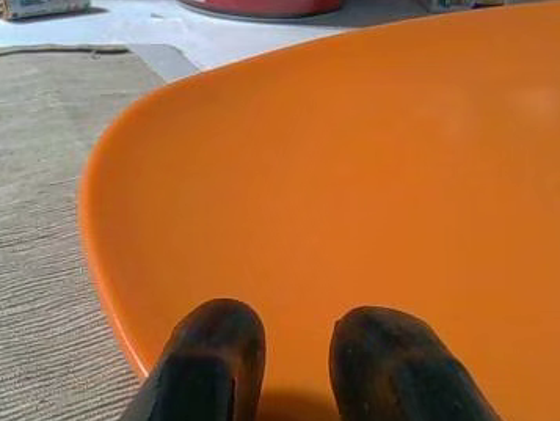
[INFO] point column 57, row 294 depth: 137 millimeters
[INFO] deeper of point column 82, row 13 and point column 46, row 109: point column 82, row 13
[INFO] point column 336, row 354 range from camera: 96 millimeters
